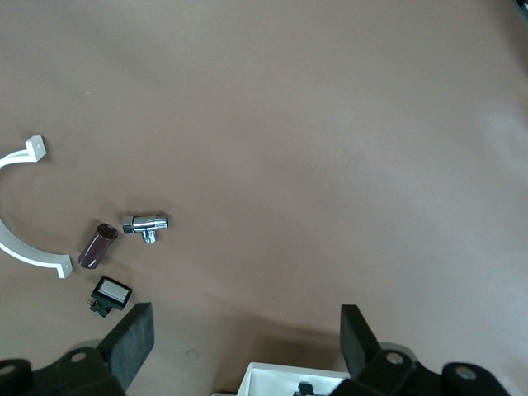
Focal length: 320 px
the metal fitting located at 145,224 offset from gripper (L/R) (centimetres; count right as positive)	-15.5
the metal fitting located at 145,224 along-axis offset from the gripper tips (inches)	10.7
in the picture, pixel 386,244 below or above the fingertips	above
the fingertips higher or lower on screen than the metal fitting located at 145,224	lower
